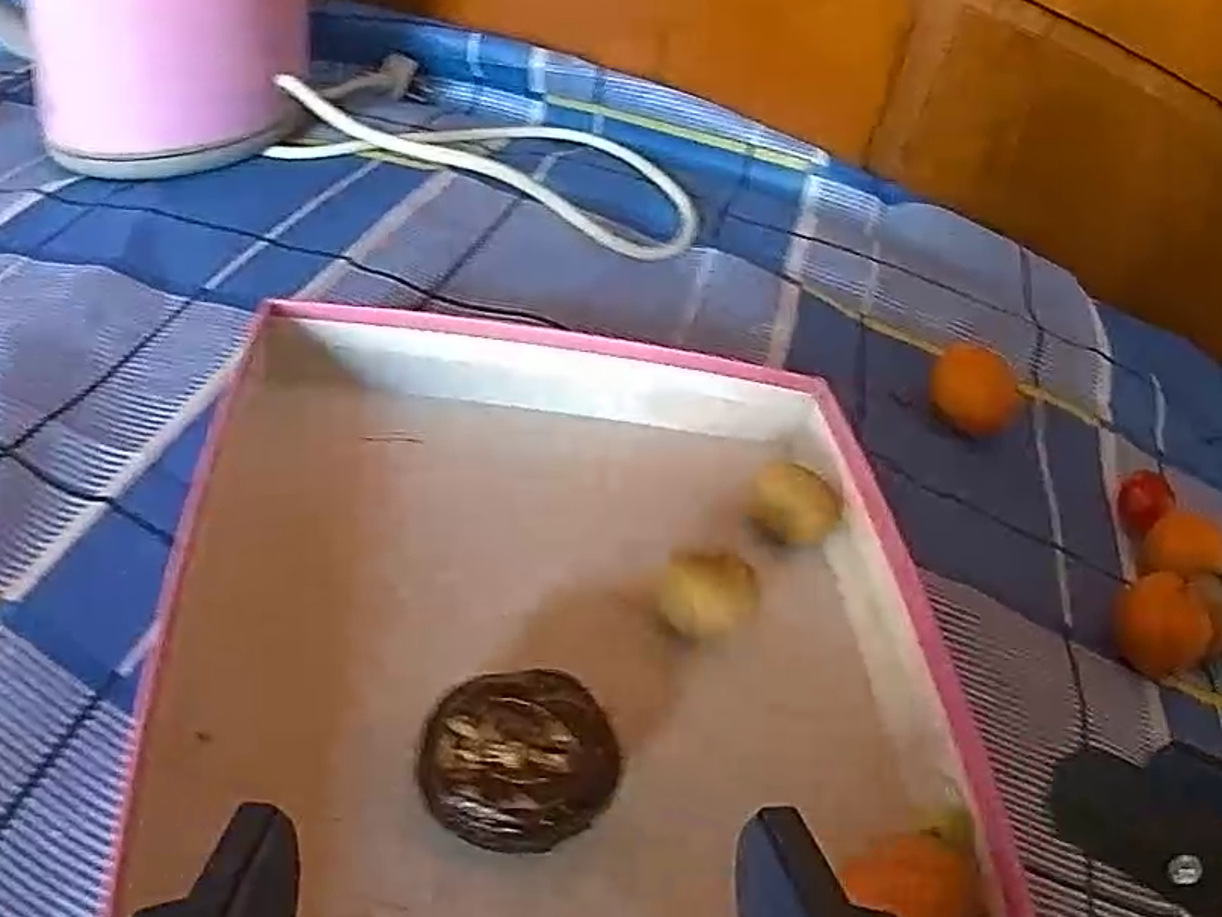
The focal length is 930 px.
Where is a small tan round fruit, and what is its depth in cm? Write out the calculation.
Location: (710, 591)
Endpoints: (657, 595), (756, 595)
Span in pixels = 756 - 657 = 99 px
True span ≈ 2.7 cm
Depth = focal length · true span / span in pixels = 930 · 2.7 / 99 = 25.4 cm
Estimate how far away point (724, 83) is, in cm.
48.0
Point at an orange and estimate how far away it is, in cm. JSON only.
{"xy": [978, 393], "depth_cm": 33.7}
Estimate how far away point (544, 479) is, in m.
0.278
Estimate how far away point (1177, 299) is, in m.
0.460
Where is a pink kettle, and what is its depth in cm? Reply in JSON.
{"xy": [163, 18], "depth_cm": 34.0}
